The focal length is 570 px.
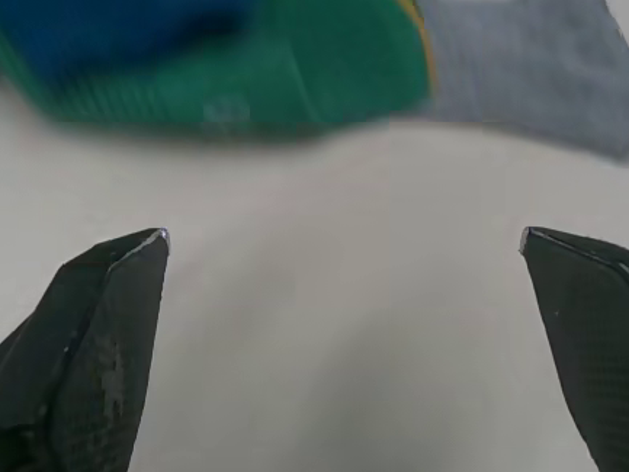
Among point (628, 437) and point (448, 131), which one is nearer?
point (628, 437)

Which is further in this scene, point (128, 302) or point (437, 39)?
point (437, 39)

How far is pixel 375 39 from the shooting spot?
174 millimetres

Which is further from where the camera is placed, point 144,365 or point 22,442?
point 144,365

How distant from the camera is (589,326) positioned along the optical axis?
0.08 m

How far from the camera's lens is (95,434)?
6.8 cm

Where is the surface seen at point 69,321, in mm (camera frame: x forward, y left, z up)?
(66, 29, -10)

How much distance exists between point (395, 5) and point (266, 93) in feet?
0.16

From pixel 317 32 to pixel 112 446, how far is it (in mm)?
133

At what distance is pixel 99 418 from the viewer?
68 millimetres

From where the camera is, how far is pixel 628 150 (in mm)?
223

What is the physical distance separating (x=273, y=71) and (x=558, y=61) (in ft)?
0.46

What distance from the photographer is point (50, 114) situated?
0.16 meters

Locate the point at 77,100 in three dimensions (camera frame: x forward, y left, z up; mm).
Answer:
(160, 68, 39)

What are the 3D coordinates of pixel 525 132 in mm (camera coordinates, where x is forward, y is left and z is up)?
(218, -80, 39)

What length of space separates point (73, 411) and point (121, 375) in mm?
13

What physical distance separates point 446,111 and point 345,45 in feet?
0.19

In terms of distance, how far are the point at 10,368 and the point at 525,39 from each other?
0.799 ft

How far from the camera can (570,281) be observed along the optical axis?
0.09 metres

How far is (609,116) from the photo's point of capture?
0.753ft

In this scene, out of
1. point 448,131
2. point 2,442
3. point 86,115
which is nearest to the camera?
point 2,442

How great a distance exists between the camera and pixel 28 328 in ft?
0.22

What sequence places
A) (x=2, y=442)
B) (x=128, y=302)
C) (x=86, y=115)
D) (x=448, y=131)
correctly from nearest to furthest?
(x=2, y=442)
(x=128, y=302)
(x=86, y=115)
(x=448, y=131)
